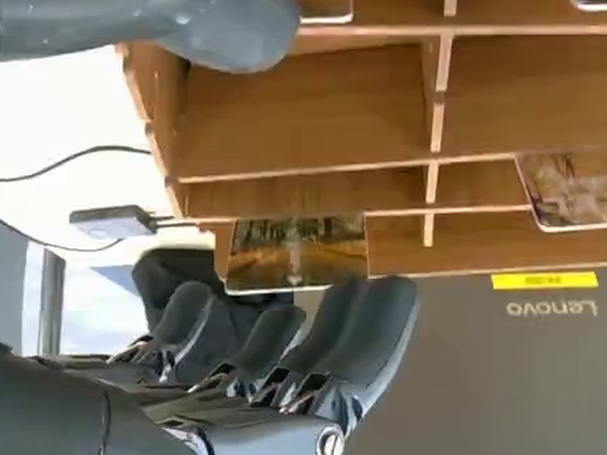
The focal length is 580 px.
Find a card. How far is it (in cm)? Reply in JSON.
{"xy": [305, 254], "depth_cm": 22.3}
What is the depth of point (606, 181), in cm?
19.3
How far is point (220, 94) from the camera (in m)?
0.23
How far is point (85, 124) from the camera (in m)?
0.37
